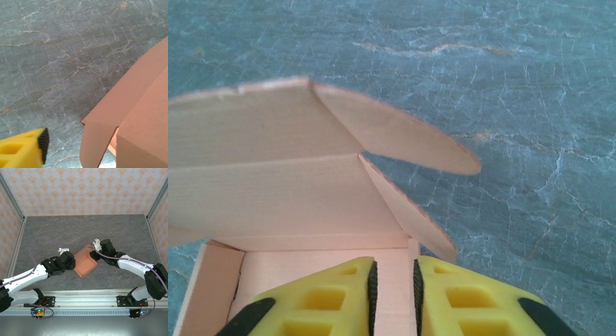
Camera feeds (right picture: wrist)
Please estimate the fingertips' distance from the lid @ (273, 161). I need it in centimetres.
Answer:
5.5 centimeters
